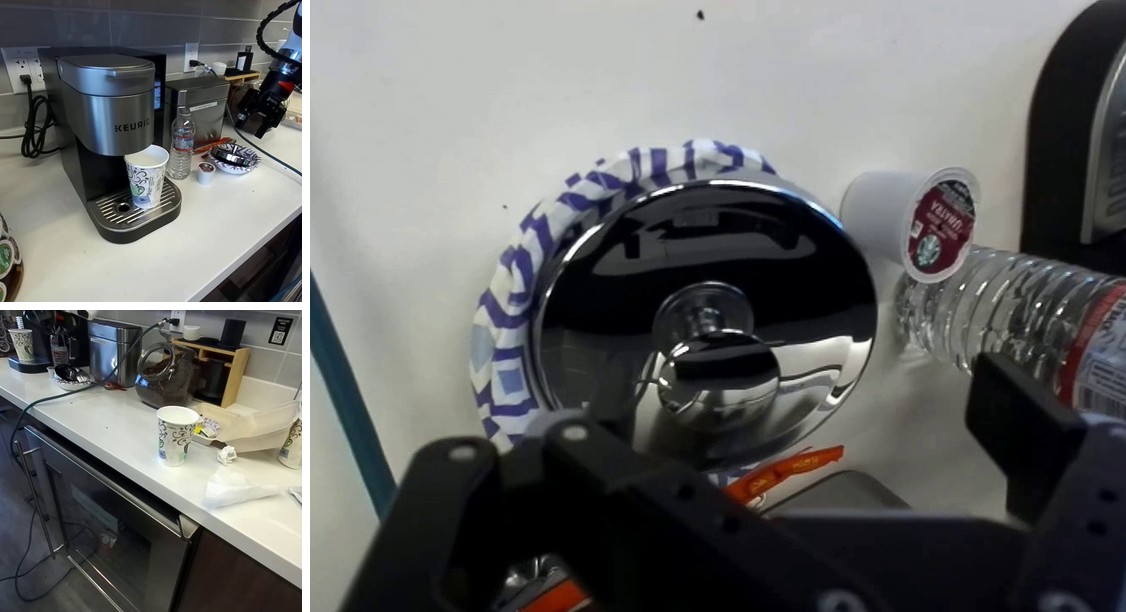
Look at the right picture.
Find which of the point at (1049, 546) and the patterned bowl at (506, 309) lies farther from the camera.

patterned bowl at (506, 309)

Is the point at (596, 470) farther from the camera than the shiny lid at (704, 316)? Yes or no?

No

Next: the point at (751, 96) or the point at (579, 357), which is closer to the camera?

point at (579, 357)

I'm trying to figure out if the point at (504, 61) or the point at (823, 466) is closer to the camera. Which?

point at (504, 61)

